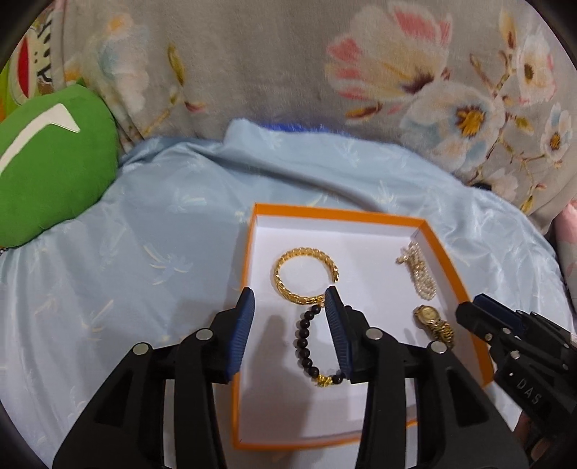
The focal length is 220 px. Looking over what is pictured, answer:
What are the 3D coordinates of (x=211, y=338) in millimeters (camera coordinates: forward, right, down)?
(73, -29, 39)

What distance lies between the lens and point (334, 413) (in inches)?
4.38

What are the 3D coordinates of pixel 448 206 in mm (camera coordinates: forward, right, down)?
(263, 236, -40)

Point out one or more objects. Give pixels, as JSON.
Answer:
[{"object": "black beaded bracelet", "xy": [312, 346]}]

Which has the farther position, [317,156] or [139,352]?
[317,156]

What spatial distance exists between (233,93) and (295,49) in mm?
112

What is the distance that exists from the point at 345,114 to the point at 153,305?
34.0 cm

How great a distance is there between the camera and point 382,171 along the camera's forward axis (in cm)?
27.9

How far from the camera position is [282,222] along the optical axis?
23.0 cm

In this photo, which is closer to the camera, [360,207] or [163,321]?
[163,321]

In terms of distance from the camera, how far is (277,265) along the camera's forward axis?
195 mm

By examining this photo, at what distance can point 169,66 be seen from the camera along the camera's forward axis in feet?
0.733

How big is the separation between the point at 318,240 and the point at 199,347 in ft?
0.577

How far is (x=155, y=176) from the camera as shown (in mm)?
264

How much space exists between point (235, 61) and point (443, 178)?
0.356m

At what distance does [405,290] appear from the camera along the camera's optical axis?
0.195 metres

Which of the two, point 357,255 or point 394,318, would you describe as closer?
point 394,318

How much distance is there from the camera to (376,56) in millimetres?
208
